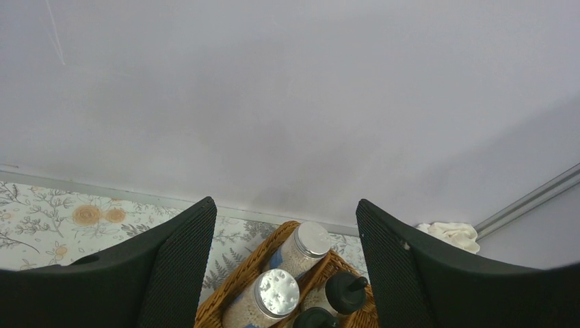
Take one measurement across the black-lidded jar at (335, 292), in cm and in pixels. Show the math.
Real span ≈ 8.4 cm
Edges: (314, 288), (365, 298)
Apparent span = √((365 − 314)² + (298 − 288)²) = 52 px
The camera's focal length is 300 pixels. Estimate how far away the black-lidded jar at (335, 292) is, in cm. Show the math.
Distance from the camera = focal length × real span ÷ apparent span = 300 × 8.4 ÷ 52 = 48.5 cm
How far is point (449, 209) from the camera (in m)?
0.733
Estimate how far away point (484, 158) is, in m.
0.594
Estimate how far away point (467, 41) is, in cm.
39.3
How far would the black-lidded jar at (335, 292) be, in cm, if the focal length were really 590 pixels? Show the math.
Distance from the camera = focal length × real span ÷ apparent span = 590 × 8.4 ÷ 52 = 95.3 cm
